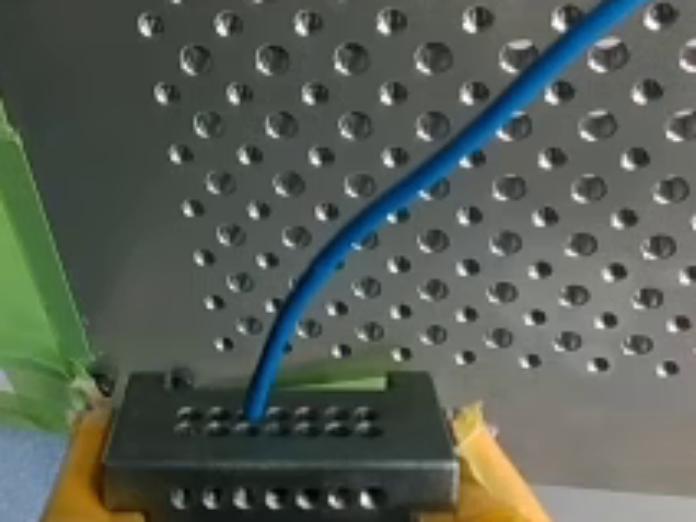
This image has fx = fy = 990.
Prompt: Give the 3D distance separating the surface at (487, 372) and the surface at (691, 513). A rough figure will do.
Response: About 111 mm.

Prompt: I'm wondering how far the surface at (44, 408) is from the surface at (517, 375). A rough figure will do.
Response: About 186 mm.

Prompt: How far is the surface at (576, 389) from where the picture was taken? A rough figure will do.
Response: About 333 mm.

